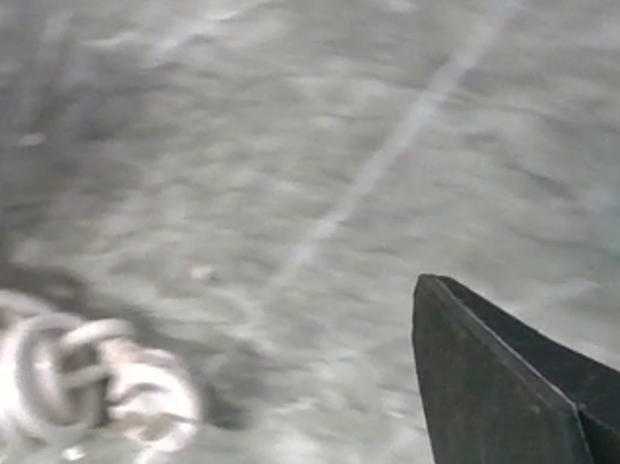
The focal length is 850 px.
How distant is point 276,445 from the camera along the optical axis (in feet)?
1.051

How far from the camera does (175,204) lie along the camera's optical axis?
0.350 m

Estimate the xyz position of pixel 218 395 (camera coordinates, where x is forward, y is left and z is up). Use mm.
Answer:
(331, 36, -63)

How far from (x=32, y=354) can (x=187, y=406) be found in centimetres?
6.9

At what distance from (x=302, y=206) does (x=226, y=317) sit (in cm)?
5.3

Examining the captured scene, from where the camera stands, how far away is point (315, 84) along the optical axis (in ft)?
1.099

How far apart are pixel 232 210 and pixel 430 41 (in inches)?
4.00

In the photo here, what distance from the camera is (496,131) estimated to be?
0.307 meters

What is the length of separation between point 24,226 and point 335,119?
154mm

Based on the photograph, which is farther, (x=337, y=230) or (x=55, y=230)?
(x=55, y=230)

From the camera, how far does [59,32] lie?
38.6 centimetres

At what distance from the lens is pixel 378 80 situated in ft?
1.070

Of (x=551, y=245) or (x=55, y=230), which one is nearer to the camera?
(x=551, y=245)

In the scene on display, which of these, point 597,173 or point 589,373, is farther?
point 597,173

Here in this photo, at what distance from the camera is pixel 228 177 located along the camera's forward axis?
1.125 feet

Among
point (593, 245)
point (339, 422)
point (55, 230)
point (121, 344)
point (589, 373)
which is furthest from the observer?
point (55, 230)

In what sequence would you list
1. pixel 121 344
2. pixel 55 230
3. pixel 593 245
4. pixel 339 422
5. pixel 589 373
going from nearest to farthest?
pixel 589 373 → pixel 593 245 → pixel 339 422 → pixel 121 344 → pixel 55 230

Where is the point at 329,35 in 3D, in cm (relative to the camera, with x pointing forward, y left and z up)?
(33.6, -0.7, 7.9)

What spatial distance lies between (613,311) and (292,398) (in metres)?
0.117

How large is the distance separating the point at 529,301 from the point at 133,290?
0.159m

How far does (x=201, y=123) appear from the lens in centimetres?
35.1

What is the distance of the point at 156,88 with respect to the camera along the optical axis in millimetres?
362

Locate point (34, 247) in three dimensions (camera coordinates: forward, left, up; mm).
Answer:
(373, 125, -7)
